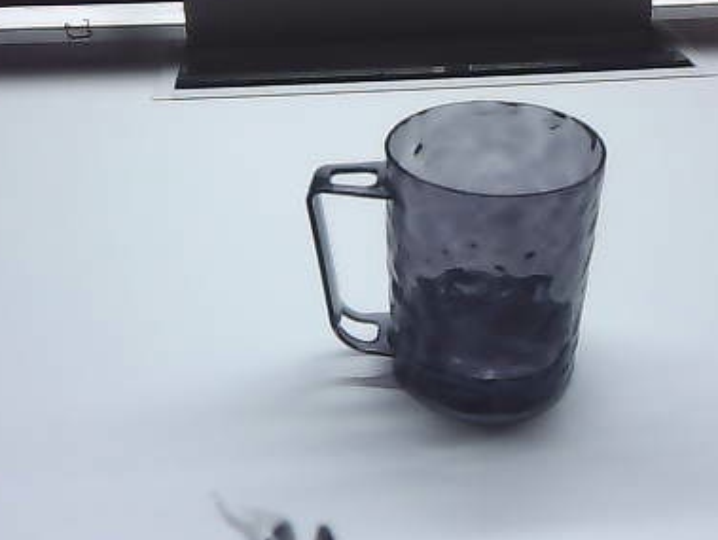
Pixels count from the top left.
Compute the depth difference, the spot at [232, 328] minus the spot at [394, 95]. -20.2 cm
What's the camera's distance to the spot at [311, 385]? 34.0 cm
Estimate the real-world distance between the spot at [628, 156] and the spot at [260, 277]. 23.4 cm
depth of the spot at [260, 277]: 40.1 cm
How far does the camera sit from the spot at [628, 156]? 49.5 cm
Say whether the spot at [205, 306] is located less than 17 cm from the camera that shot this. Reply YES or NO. NO
